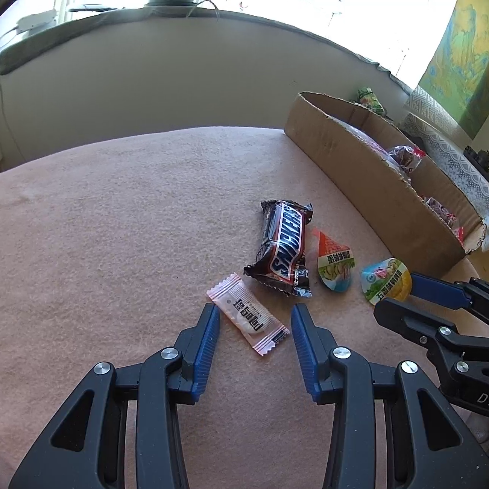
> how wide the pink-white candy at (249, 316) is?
2.0 cm.
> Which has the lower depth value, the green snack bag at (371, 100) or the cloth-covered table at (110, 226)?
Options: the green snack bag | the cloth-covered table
the cloth-covered table
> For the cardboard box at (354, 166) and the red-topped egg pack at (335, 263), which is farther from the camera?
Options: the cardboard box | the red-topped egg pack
the cardboard box
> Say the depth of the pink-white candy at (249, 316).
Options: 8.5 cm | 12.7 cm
12.7 cm
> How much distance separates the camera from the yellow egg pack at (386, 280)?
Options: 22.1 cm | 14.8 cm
14.8 cm
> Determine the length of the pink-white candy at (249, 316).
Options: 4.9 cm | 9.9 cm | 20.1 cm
4.9 cm
